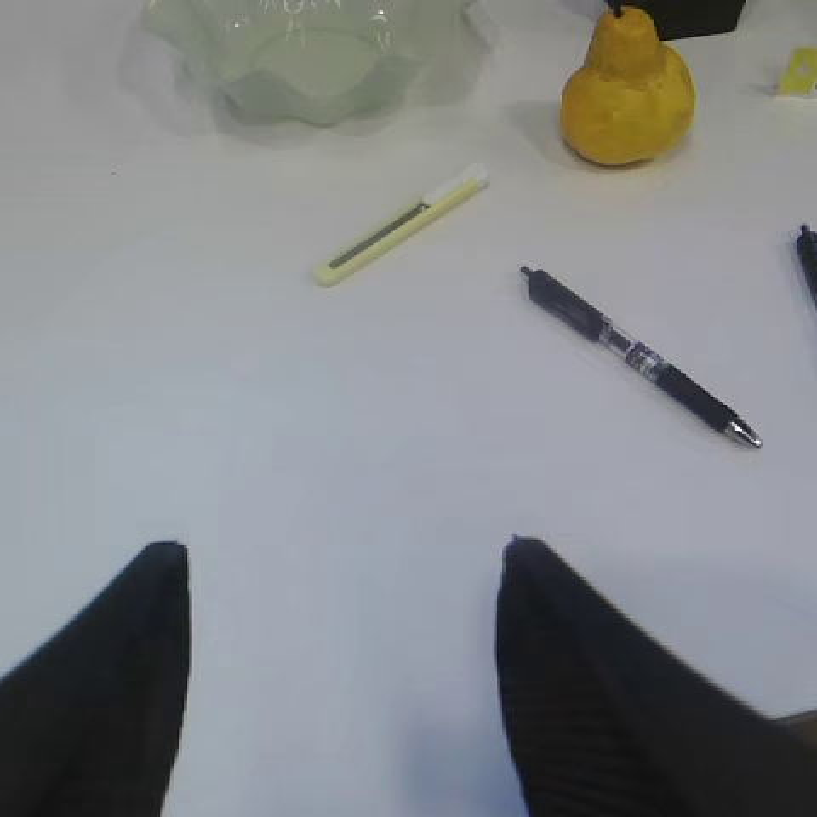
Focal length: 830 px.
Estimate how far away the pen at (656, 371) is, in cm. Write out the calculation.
Physical span ≈ 14.0 cm
Edge pixels: (525, 277), (760, 446)
Span in the image = √((760 - 525)² + (446 - 277)²) = 289 px
Depth = focal length × physical span / span in the image = 830 × 14.0 / 289 = 40.2 cm
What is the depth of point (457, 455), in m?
0.389
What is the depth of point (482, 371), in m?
0.419
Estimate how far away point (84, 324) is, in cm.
44.8
